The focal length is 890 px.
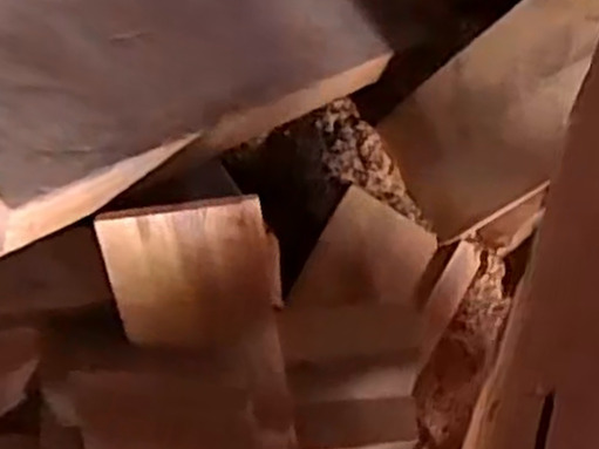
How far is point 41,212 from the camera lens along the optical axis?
0.837 metres

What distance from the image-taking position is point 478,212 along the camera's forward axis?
47.93 inches

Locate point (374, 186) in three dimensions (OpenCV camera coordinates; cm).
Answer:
(11.1, -5.3, 128.2)

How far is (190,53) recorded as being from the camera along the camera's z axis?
1.052m

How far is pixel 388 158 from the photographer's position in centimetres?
128.2

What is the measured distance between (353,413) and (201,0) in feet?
1.768

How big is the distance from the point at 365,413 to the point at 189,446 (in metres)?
0.230

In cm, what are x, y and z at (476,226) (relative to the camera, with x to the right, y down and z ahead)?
(25.0, 0.4, 122.8)

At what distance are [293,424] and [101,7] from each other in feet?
1.711

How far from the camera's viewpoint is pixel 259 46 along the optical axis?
1107mm

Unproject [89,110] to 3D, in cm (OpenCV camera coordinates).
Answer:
(-20.7, -11.2, 93.4)

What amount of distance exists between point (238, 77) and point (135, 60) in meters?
0.116

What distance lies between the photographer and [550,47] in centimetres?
103.6

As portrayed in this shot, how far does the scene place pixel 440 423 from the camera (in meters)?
1.235

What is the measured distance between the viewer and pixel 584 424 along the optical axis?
1.485ft

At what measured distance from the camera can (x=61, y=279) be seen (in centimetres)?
103.1

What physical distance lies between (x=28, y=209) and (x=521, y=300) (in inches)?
19.41
